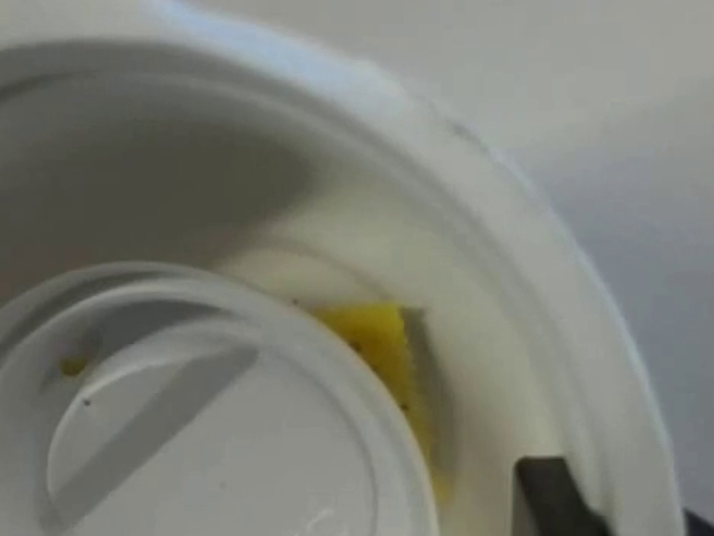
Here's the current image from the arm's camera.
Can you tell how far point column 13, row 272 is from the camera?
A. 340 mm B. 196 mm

B

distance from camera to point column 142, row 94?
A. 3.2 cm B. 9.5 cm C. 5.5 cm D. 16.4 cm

D

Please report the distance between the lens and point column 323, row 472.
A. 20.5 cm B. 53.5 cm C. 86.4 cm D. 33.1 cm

A

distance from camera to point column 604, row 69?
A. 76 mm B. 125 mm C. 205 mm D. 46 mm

C

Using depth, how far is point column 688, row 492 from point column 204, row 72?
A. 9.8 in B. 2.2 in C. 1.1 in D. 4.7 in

D

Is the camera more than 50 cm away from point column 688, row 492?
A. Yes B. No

B

